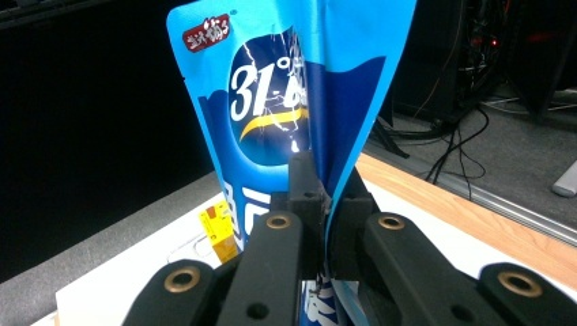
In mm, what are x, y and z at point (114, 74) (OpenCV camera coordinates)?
(-601, -308, 1021)

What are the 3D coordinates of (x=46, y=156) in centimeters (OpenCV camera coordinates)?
(-84.5, -2.0, 102.8)

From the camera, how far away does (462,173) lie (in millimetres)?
1352

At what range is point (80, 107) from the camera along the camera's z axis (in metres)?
1.012

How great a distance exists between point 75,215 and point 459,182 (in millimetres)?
1628

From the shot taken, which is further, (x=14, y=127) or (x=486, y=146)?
(x=486, y=146)

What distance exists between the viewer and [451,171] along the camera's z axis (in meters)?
1.370

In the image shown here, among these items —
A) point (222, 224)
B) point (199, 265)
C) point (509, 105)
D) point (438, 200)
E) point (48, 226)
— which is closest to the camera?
point (199, 265)

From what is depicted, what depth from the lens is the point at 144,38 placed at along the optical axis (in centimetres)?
102.4

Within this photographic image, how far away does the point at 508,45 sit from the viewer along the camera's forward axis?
1639 mm

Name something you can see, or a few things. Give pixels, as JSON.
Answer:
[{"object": "blue snack pouch", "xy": [300, 102]}]

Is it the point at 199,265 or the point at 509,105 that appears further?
the point at 509,105

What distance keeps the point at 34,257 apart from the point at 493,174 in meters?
1.968

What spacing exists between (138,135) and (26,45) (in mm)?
419

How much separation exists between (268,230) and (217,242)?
28.7 centimetres

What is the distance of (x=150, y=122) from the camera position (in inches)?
45.89

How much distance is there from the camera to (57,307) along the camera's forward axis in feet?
1.446

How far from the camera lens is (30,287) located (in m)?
1.307
